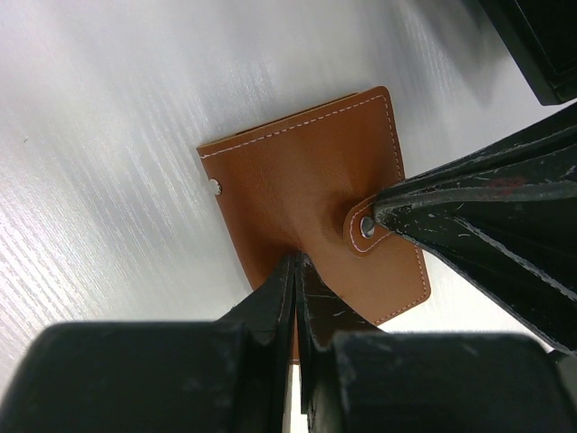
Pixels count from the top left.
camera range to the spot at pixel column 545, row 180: 3.4 in.
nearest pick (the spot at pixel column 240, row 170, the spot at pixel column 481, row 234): The spot at pixel column 481, row 234.
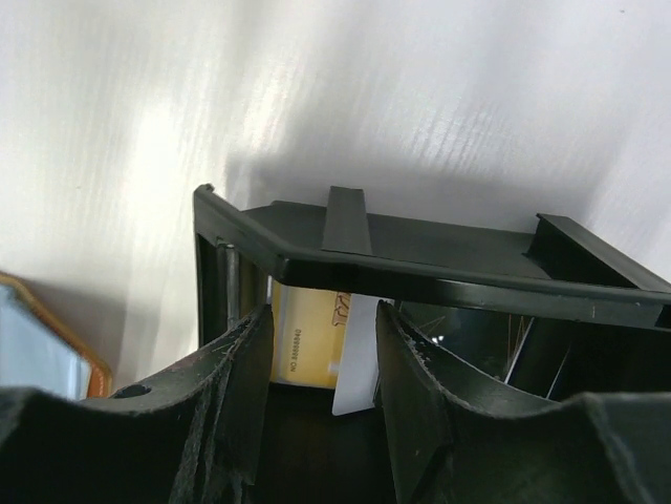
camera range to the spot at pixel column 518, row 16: 5.9 in.
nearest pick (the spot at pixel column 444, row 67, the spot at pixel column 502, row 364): The spot at pixel column 444, row 67.
